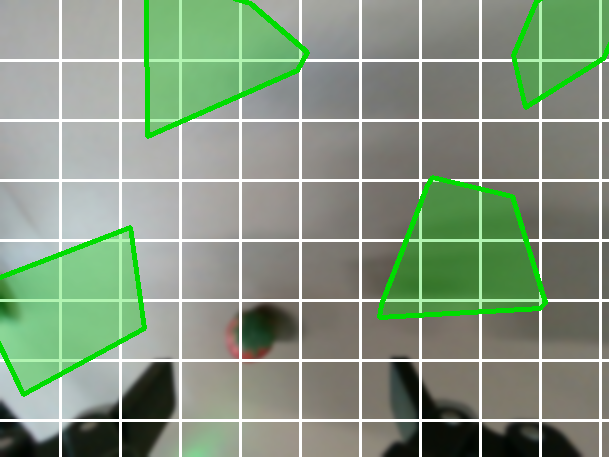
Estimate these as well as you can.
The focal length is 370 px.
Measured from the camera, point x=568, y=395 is 16.4 centimeters away.
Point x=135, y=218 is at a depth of 26.1 centimeters.
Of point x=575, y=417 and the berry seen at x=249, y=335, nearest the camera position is point x=575, y=417.
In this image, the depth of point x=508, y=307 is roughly 15.8 centimeters.
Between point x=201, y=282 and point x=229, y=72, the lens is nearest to point x=229, y=72.
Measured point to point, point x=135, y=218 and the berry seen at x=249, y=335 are 11.9 centimeters apart.
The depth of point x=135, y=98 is 20.3 centimeters.
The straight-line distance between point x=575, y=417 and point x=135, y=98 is 27.3 centimeters.
